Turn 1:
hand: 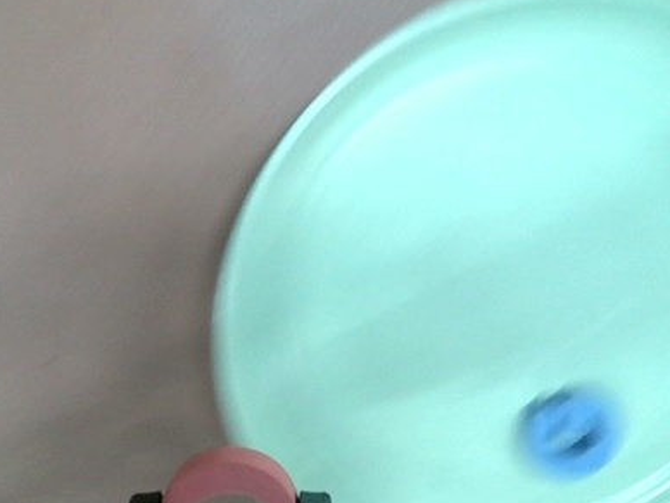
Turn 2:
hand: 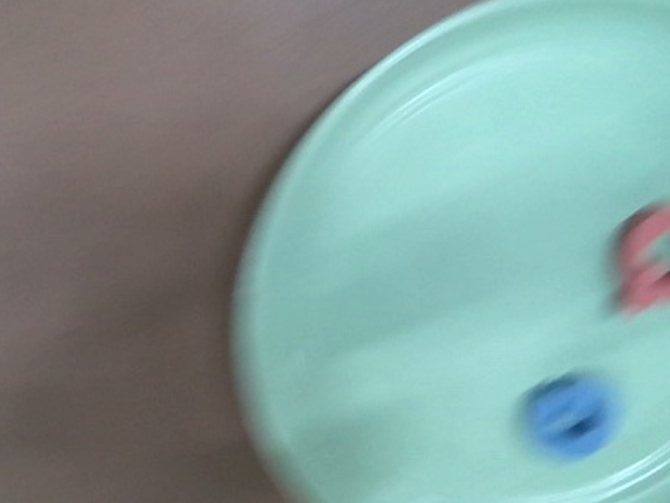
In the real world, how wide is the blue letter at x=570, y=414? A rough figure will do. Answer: 34 millimeters.
